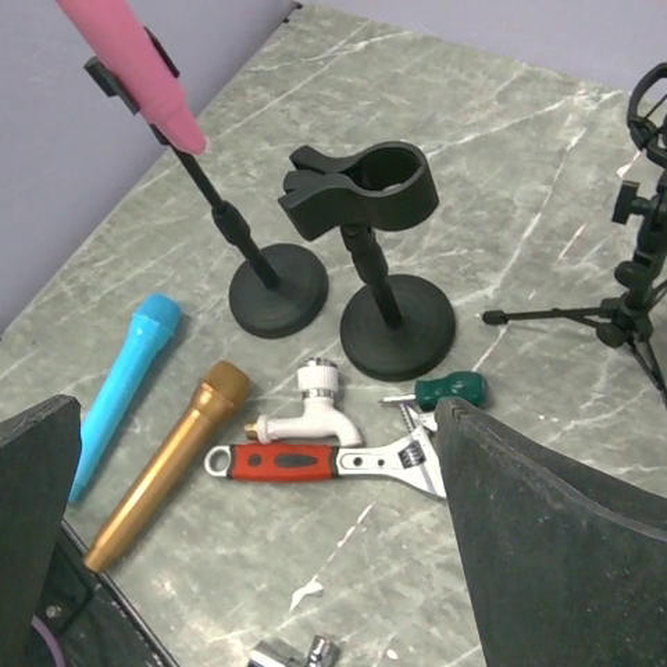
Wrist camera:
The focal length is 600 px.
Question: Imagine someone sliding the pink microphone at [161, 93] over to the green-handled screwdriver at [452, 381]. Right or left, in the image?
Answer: right

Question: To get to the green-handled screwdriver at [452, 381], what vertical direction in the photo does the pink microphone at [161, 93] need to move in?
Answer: down

